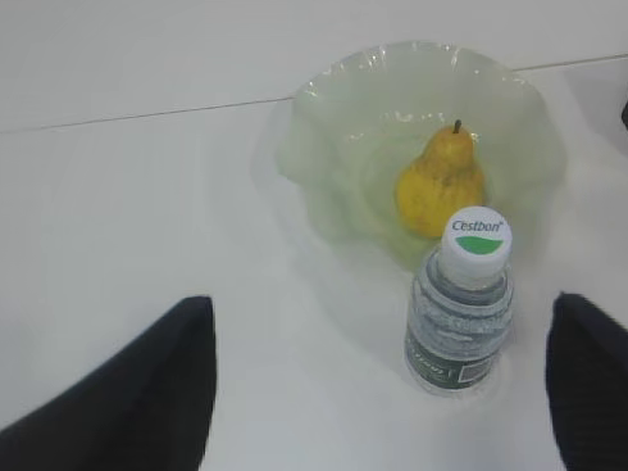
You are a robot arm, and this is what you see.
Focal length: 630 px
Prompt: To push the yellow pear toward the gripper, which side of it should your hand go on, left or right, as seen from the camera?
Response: Right

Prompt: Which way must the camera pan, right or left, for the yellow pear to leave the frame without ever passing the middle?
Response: Left

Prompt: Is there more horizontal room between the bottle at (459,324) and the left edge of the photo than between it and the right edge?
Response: Yes

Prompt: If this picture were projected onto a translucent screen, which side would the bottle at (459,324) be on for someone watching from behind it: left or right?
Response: Left

